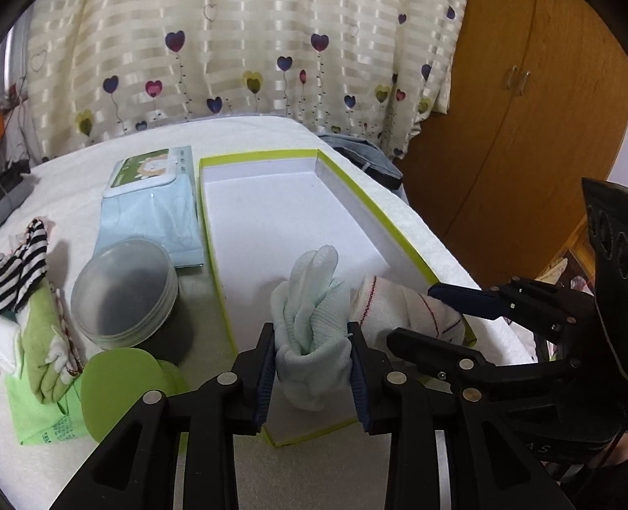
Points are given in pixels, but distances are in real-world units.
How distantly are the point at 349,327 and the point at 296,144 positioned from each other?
0.365 metres

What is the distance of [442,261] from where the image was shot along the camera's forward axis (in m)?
0.252

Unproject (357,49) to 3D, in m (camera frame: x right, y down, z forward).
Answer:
(0.143, -0.669, 0.614)

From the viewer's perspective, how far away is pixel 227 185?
27.7 cm

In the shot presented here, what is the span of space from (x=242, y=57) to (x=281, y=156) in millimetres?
497

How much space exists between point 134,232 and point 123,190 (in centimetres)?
3.5

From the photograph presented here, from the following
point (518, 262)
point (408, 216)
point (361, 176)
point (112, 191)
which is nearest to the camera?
point (112, 191)

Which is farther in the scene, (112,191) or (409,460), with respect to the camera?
(112,191)

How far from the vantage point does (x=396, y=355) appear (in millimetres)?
129

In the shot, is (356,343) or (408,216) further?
(408,216)

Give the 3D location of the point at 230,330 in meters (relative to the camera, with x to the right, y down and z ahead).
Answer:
(-0.048, 0.044, 0.137)

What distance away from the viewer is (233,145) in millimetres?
364

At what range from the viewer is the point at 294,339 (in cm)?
10.5

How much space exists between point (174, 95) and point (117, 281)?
0.658 m

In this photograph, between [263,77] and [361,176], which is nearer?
[361,176]

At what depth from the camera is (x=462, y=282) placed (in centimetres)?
23.6

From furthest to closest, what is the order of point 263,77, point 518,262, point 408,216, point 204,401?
point 518,262, point 263,77, point 408,216, point 204,401

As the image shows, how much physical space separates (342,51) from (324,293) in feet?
2.724

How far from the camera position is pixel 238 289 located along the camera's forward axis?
0.609ft

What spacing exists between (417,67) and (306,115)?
0.444 m

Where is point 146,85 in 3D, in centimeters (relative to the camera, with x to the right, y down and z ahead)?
(-41.9, -43.4, 42.9)

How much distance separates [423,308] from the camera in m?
0.141

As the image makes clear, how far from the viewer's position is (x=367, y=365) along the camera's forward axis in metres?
0.083
